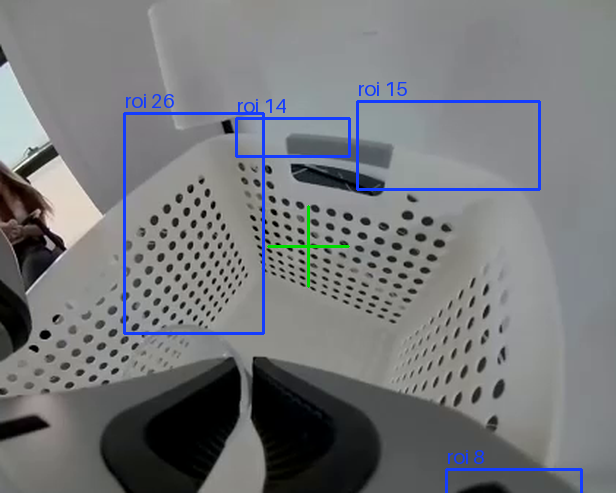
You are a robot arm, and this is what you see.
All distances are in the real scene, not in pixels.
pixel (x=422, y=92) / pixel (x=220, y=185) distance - 37.2 centimetres.
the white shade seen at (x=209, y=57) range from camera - 20.4 centimetres.
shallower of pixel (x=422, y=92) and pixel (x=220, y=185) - Pixel (x=220, y=185).
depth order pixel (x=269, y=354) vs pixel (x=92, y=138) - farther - Pixel (x=92, y=138).
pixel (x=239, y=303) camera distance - 29.5 centimetres.
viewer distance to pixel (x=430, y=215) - 15.9 centimetres.
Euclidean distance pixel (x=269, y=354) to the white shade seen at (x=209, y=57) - 37.7 centimetres.
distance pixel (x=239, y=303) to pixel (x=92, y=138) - 157.7 centimetres.
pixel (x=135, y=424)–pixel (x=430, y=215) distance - 19.3 centimetres.
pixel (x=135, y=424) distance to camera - 3.6 centimetres.
